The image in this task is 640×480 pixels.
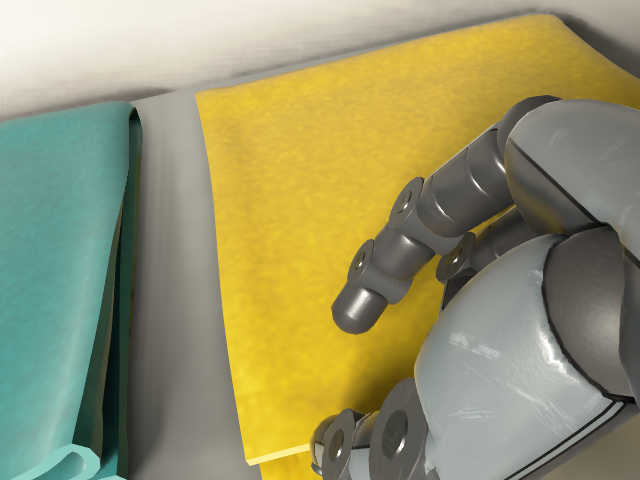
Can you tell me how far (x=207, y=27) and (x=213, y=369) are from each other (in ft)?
0.72

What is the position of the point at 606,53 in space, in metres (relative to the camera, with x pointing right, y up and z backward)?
(0.204, 0.133, -0.422)

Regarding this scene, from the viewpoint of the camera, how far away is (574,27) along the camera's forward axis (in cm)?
40.2

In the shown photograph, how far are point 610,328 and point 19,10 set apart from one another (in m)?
0.35

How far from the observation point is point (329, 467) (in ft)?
0.47

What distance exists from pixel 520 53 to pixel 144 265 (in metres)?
0.22

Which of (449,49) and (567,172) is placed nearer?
(567,172)

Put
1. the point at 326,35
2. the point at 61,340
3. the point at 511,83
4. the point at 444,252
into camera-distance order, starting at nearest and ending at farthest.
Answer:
the point at 444,252
the point at 61,340
the point at 511,83
the point at 326,35

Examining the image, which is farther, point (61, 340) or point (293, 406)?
point (61, 340)

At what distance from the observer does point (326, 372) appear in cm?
20.0

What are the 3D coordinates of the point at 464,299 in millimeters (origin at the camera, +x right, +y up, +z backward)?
(23, -10, -95)

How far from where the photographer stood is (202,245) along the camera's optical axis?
0.913 feet

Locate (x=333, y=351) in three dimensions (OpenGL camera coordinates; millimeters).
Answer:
(5, -39, -206)

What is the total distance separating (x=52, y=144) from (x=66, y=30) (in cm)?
7.5

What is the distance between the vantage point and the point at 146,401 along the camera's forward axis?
22.5 centimetres

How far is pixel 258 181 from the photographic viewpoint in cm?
27.2

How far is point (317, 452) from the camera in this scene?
0.522 ft

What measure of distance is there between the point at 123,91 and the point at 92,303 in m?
0.20

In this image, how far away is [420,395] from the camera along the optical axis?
10.2 cm

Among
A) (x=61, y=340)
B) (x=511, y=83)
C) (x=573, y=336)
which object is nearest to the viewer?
(x=573, y=336)

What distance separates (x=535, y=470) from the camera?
9.4 cm

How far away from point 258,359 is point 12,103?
26.7 centimetres

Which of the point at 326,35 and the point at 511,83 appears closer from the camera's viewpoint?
the point at 511,83
